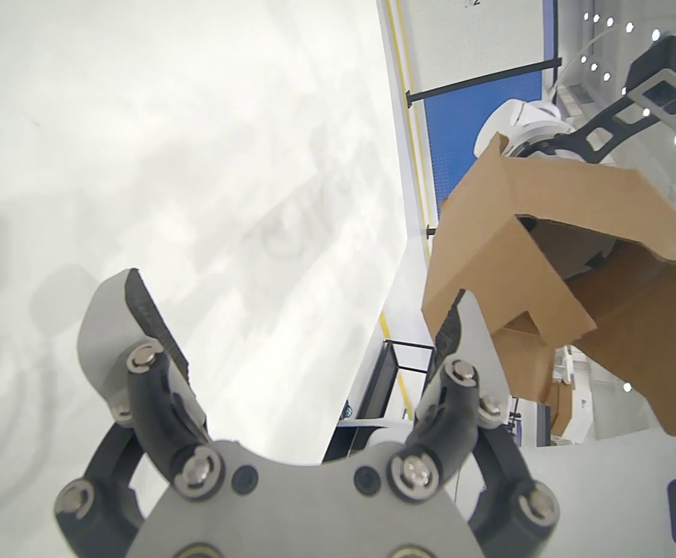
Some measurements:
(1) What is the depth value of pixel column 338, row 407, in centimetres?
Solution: around 44.5 centimetres
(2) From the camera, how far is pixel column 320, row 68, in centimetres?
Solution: around 33.0 centimetres
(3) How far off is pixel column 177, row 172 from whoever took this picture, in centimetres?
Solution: around 17.9 centimetres
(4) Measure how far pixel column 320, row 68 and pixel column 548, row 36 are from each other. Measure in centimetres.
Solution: around 283.0 centimetres
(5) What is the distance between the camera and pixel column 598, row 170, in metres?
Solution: around 0.178 metres
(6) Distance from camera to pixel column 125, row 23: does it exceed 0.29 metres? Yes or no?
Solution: no
